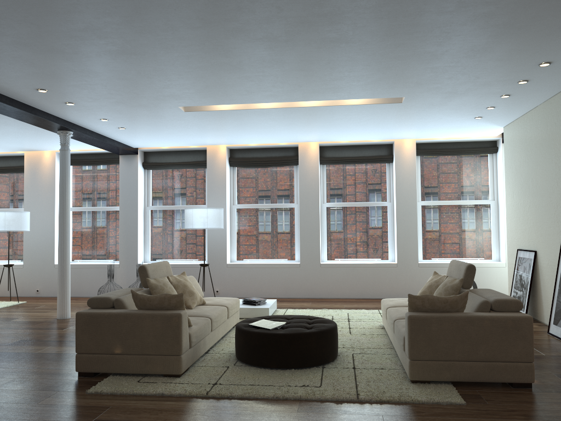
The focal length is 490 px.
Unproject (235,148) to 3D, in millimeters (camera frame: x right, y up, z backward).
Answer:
(-918, 1263, -9869)

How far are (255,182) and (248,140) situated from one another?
1210 mm

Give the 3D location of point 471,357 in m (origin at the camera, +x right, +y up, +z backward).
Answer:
(1.57, -1.21, -3.99)

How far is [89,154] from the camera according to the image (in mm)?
10323

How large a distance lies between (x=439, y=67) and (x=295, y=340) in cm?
315

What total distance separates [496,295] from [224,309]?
3.06 meters

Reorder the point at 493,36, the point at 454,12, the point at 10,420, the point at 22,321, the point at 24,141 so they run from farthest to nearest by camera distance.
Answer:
1. the point at 24,141
2. the point at 22,321
3. the point at 493,36
4. the point at 454,12
5. the point at 10,420

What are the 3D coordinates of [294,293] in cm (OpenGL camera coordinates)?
(27, -160, -940)

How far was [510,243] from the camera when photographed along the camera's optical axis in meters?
7.87

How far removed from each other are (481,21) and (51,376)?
4839mm

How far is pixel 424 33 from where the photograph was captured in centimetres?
420

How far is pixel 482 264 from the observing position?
9010mm

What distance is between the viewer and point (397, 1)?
11.8 ft

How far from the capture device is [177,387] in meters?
4.01

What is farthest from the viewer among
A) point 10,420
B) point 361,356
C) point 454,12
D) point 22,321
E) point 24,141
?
point 24,141

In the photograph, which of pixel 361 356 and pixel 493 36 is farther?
pixel 361 356

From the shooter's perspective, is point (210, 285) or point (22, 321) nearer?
point (22, 321)

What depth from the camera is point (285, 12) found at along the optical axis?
3769mm

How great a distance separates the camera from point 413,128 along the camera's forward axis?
8.14m

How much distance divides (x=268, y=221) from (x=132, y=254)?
2.83m

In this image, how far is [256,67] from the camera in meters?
5.02

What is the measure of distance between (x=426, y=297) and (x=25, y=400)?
11.0 feet

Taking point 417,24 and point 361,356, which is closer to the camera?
point 417,24
